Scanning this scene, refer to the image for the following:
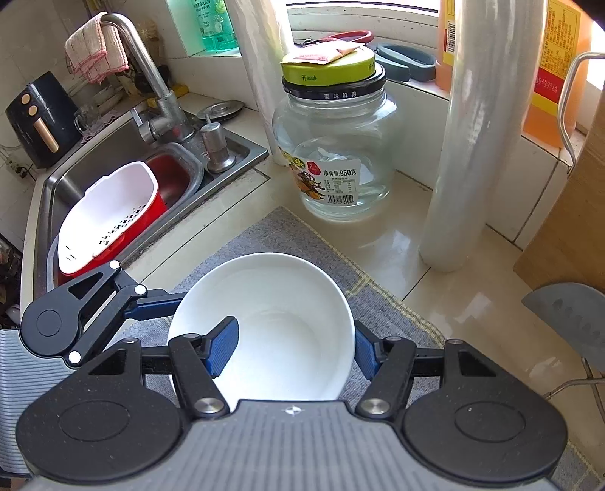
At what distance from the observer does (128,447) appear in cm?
3.9

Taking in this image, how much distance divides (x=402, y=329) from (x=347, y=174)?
12.5cm

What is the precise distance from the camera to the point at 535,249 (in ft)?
0.421

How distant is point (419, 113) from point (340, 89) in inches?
3.91

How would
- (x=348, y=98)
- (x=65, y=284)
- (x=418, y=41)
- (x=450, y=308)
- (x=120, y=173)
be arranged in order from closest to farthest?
(x=65, y=284) < (x=348, y=98) < (x=450, y=308) < (x=418, y=41) < (x=120, y=173)

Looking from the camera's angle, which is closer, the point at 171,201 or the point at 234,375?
the point at 234,375

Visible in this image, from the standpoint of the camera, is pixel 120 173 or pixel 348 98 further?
pixel 120 173

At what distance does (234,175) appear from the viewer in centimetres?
33.1

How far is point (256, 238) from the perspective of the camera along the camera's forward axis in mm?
274

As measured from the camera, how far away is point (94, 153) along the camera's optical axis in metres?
0.623

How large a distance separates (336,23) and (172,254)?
0.391 m

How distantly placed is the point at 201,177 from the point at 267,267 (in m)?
0.256

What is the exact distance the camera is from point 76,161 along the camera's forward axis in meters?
0.603

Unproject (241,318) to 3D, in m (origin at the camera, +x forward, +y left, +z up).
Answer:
(0.160, 0.030, -0.035)

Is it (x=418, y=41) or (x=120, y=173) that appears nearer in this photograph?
(x=418, y=41)

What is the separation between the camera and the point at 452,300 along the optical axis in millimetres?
201

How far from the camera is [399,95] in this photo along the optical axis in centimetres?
21.3

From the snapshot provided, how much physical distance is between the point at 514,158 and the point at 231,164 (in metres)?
0.323

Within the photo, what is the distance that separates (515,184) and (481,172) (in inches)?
3.56

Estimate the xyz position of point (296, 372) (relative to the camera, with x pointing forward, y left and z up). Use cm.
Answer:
(14.3, -0.2, -6.1)

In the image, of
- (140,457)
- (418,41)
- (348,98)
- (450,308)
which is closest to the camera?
(140,457)

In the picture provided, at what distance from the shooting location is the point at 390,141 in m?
0.198

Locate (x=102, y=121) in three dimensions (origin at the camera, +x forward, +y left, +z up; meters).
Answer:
(0.654, 0.596, 0.432)
